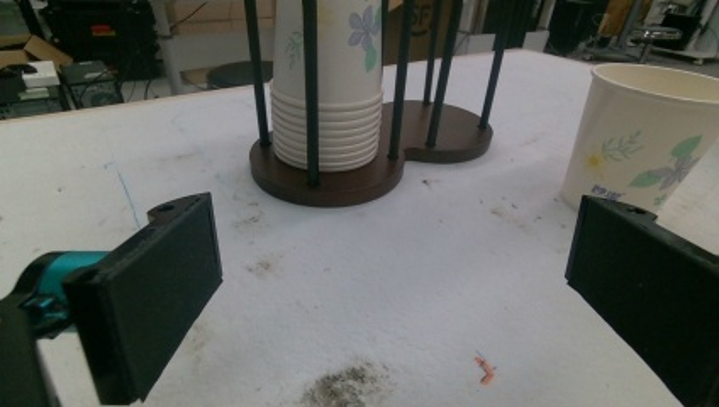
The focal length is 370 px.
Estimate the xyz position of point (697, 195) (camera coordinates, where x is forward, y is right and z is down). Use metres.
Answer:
(0.257, 0.238, -0.005)

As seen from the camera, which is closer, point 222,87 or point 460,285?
point 460,285

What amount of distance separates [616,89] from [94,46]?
2650mm

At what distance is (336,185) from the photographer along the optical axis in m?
0.225

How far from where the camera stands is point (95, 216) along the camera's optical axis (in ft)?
0.672

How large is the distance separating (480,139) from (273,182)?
16.8 cm

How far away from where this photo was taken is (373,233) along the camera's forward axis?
0.670 feet

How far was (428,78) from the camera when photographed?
33.6cm

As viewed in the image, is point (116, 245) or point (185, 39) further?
point (185, 39)

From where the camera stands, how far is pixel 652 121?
0.592ft

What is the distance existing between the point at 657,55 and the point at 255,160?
4.568 m

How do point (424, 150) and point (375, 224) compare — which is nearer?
point (375, 224)

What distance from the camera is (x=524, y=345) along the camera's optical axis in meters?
0.150

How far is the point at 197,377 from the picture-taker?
0.431 feet

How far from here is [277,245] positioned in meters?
0.192

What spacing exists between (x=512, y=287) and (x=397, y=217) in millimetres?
73

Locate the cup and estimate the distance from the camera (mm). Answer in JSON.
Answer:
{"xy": [650, 139], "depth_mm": 185}

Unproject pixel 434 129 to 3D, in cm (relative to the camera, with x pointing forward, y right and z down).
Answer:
(26.8, 5.5, -5.4)
